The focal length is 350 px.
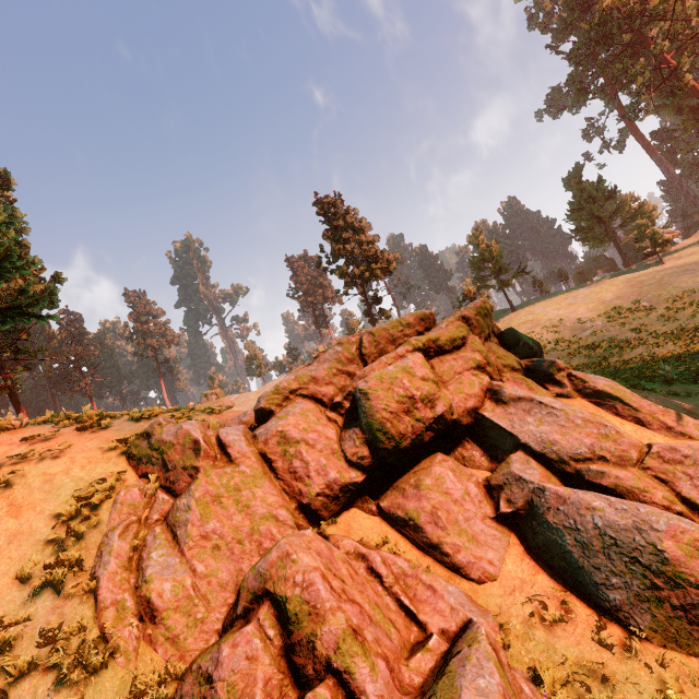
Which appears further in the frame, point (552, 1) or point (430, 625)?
point (552, 1)

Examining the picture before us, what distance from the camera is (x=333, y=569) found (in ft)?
15.2

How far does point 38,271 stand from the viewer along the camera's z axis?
1419 inches

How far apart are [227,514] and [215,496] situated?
1.33 feet

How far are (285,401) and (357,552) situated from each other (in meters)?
3.36

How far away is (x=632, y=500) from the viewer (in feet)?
17.9

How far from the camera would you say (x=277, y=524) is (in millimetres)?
5812

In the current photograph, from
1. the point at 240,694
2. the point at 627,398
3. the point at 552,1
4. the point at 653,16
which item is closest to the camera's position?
the point at 240,694

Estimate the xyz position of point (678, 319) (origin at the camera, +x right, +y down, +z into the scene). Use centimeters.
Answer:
(2382, -217, 2528)

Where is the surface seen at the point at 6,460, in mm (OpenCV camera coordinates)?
(-6899, 2227, 7020)

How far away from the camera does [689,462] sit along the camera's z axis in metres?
5.68

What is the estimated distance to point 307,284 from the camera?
226 feet

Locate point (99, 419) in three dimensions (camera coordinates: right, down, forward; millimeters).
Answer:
(-6371, 1798, 8922)

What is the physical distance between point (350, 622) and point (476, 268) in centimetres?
5324

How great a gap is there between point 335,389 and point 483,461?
11.8 feet

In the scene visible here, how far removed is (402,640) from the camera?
14.6 ft

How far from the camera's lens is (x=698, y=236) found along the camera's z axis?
1848 inches

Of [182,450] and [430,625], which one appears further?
[182,450]

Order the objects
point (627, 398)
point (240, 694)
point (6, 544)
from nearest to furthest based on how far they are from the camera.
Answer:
point (240, 694) < point (6, 544) < point (627, 398)

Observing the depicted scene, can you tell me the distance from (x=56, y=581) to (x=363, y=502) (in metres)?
4.81

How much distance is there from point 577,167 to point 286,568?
207 ft

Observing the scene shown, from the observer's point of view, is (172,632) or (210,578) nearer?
(172,632)

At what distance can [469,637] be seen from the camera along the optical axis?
395 centimetres
